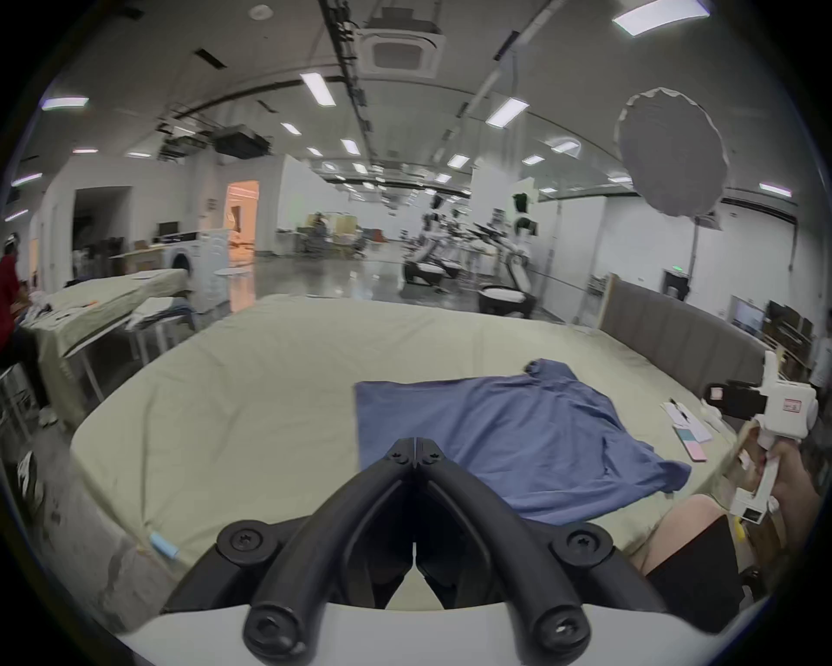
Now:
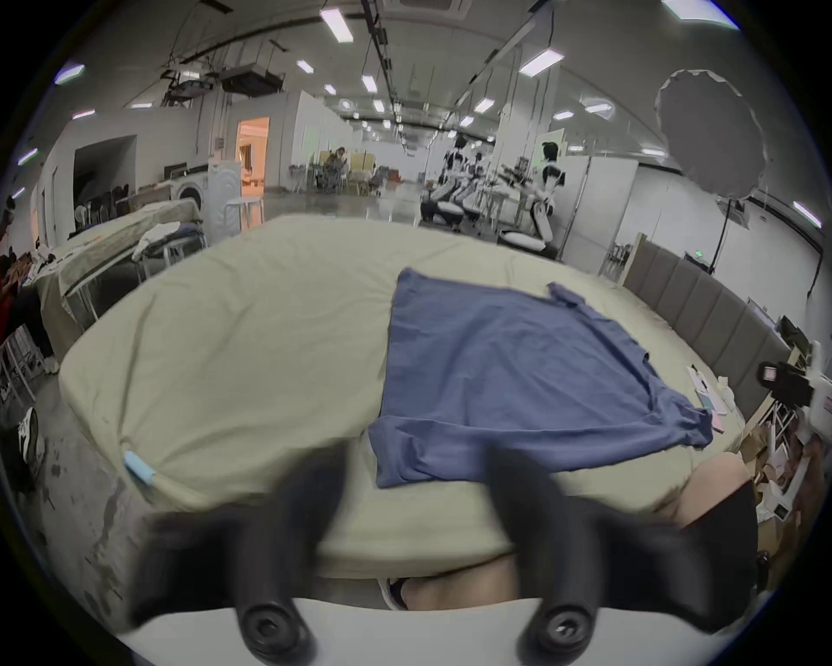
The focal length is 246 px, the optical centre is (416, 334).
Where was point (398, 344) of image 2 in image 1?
[368, 445]
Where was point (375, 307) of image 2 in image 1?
[347, 408]
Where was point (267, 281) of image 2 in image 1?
[254, 380]
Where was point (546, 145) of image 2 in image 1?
[517, 196]
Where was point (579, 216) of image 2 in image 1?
[554, 259]
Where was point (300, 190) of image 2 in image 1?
[288, 255]
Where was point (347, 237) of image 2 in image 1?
[326, 324]
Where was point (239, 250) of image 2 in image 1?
[227, 341]
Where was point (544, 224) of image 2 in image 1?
[520, 276]
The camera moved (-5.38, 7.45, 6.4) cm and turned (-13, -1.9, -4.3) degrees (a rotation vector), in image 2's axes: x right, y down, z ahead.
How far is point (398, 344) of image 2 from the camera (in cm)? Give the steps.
Same point in image 1: (368, 445)
Lens distortion: too large to triangulate
Depth by eye: about 32.9 cm
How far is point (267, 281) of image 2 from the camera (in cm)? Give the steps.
Same point in image 1: (254, 380)
Lens distortion: too large to triangulate
Depth by eye: about 42.9 cm
